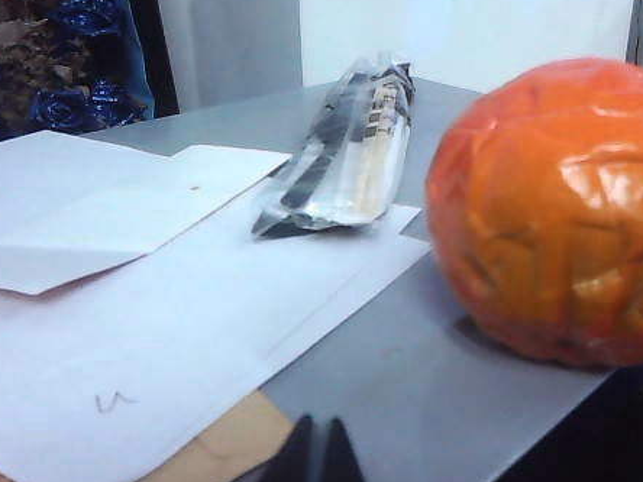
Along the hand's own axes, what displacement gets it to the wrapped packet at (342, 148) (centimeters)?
left: 1.2, down: 5.8, forward: 19.9
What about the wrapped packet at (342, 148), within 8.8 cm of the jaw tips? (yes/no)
No
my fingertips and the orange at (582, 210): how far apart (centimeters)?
7.1
